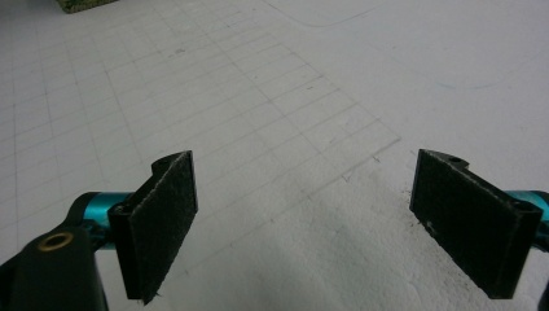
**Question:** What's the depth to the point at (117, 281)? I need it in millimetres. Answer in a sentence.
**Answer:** The point at (117, 281) sits 132 mm from the camera.

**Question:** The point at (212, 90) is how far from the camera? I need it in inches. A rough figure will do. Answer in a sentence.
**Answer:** Along the camera's viewing axis, the point at (212, 90) is 9 in out.

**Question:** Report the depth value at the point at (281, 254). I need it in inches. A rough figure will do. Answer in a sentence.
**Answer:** The distance between the lens and the point at (281, 254) is 5 in.

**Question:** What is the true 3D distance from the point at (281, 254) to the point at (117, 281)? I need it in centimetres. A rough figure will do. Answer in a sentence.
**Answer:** The straight-line distance between the point at (281, 254) and the point at (117, 281) is 8 cm.

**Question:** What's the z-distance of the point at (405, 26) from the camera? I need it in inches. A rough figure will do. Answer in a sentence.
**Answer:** The point at (405, 26) has a depth from the camera of 10 in.

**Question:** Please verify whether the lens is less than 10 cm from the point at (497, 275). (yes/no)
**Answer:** yes

